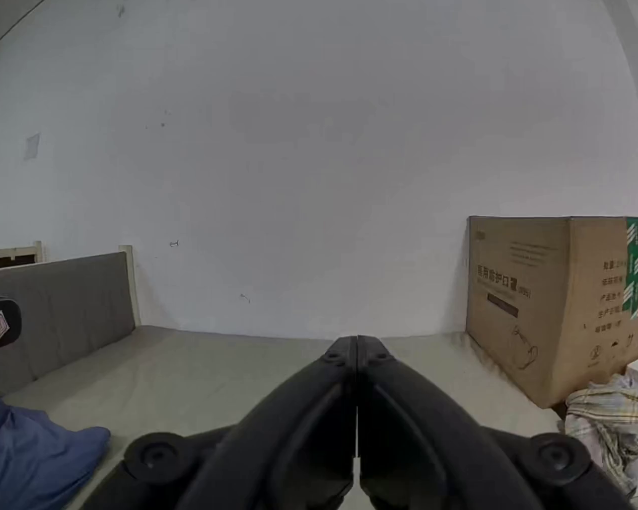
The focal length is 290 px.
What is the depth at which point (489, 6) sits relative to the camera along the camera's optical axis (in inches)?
34.39

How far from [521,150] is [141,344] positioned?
181.4cm

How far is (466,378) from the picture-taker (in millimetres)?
738

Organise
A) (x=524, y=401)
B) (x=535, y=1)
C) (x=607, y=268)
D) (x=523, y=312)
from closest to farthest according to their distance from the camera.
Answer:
(x=607, y=268) < (x=524, y=401) < (x=523, y=312) < (x=535, y=1)

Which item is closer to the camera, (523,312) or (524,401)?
(524,401)

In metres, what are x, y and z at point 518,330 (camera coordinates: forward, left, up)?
(0.675, -0.564, -0.238)

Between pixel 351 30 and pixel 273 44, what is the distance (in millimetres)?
357

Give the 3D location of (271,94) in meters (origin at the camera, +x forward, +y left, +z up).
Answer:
(1.065, 0.216, 0.663)

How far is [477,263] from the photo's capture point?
3.249 ft

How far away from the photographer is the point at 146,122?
1123 mm

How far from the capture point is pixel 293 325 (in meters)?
1.17

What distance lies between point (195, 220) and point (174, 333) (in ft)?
1.67

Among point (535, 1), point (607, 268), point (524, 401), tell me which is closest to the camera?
point (607, 268)

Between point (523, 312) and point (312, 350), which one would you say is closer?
point (523, 312)

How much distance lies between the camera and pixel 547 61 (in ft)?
2.87

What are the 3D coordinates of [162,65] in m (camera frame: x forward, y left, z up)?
(1.083, 0.820, 0.901)

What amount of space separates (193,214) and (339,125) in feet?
2.34

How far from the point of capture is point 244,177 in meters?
1.12

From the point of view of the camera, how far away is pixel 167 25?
3.459 ft

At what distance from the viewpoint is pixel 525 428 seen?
1.524 ft

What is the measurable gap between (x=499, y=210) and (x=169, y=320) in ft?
5.10

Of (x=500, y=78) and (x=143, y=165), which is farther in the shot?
(x=143, y=165)

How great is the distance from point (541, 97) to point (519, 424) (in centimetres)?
135.8
